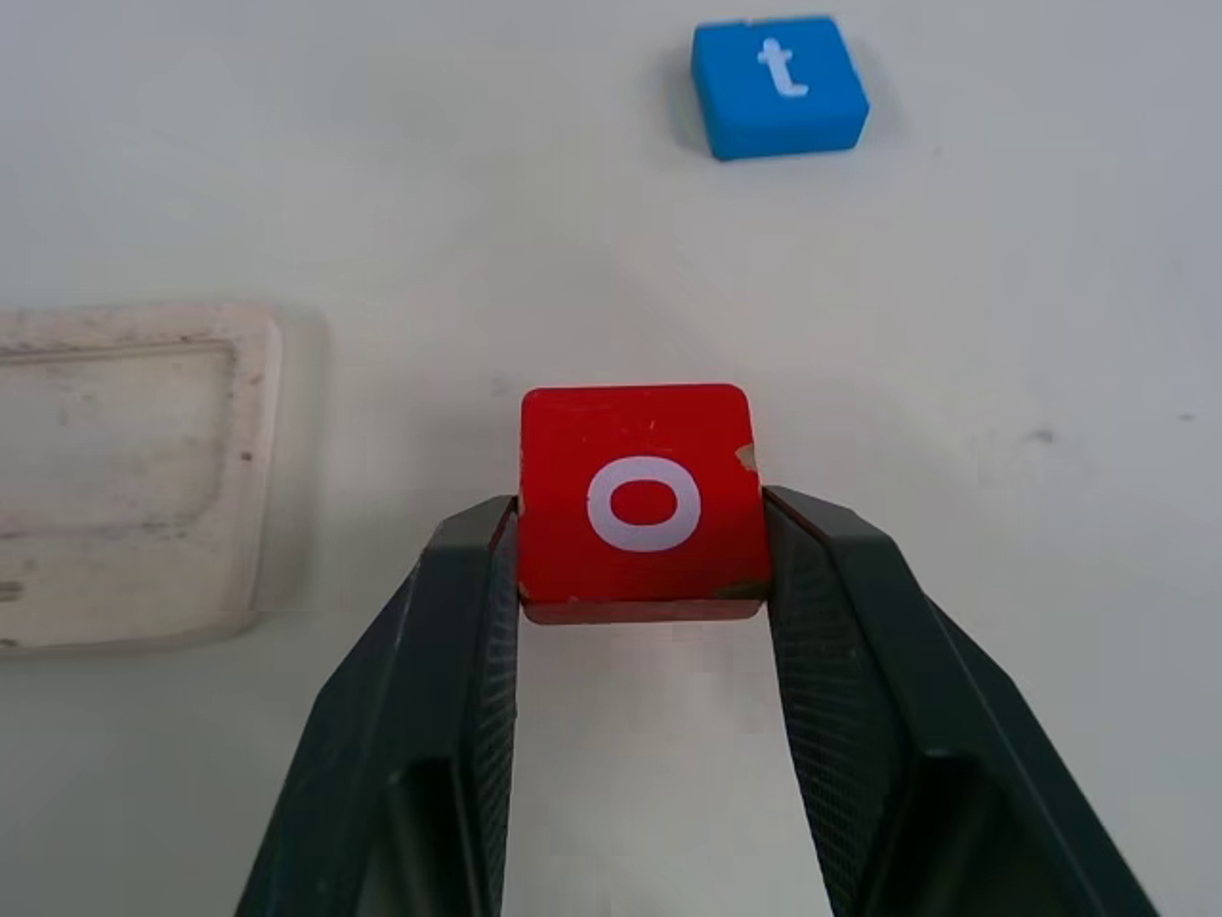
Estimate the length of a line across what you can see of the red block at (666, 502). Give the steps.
True size: about 3.1 cm
Edges: (519, 507), (760, 500)
Size in the image = sqrt((760 - 519)^2 + (507 - 500)^2) = 241 px
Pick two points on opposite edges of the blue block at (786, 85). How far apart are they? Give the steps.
True size: about 3.3 cm
Edges: (699, 93), (857, 79)
Size in the image = sqrt((857 - 699)^2 + (93 - 79)^2) = 159 px
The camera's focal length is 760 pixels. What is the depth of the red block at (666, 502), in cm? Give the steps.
Depth = focal length * true size / size in the image = 760 * 3.1 / 241 = 9.8 cm
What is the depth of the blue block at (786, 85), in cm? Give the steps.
Depth = focal length * true size / size in the image = 760 * 3.3 / 159 = 15.8 cm
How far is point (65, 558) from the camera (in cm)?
12.0
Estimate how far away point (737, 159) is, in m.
0.165
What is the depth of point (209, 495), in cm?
12.5
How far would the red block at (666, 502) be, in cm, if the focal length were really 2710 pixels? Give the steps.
Depth = focal length * true size / size in the image = 2710 * 3.1 / 241 = 34.9 cm
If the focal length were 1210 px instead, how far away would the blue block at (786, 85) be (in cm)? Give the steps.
Depth = focal length * true size / size in the image = 1210 * 3.3 / 159 = 25.1 cm
